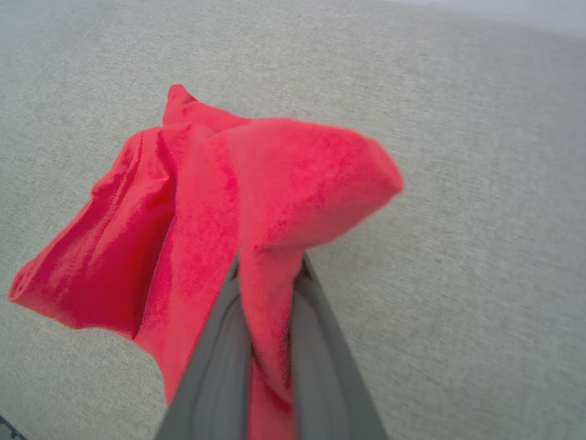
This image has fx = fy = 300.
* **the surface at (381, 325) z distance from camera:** 19 cm
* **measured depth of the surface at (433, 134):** 24 cm
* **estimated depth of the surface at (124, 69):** 29 cm
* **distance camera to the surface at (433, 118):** 25 cm
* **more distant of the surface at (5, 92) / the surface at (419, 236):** the surface at (5, 92)
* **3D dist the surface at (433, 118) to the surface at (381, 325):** 17 cm
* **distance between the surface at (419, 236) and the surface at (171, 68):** 28 cm
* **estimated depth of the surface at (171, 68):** 29 cm
